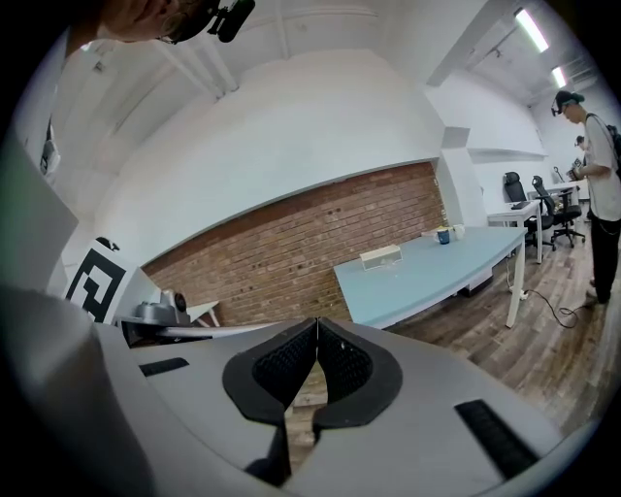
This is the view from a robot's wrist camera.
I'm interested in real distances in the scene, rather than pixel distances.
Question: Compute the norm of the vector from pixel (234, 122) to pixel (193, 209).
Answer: My estimate is 865mm.

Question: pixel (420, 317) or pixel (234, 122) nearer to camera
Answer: Pixel (234, 122) is the nearer one.

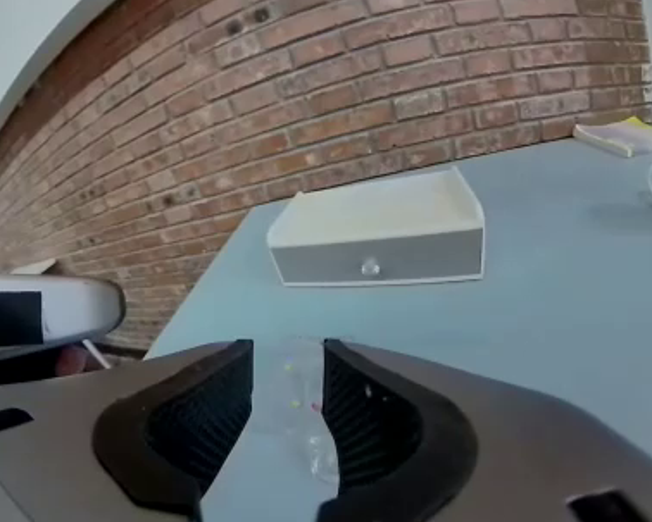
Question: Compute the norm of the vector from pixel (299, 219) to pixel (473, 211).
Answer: My estimate is 202mm.

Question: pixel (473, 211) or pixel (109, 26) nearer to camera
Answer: Pixel (473, 211) is the nearer one.

